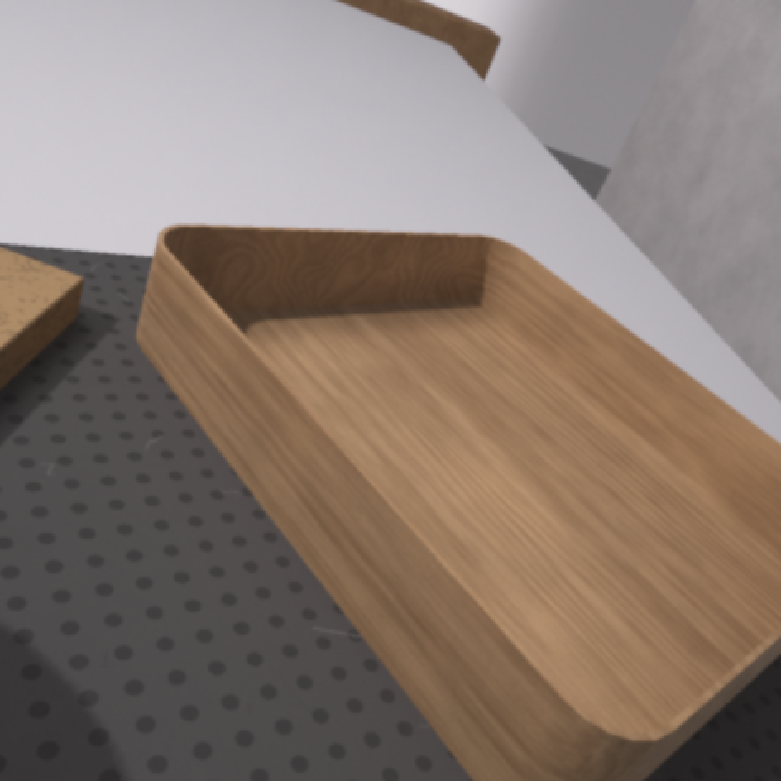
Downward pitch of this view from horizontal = 30 deg
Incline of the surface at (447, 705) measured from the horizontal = 90 deg
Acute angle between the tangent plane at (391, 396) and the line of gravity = 90 deg
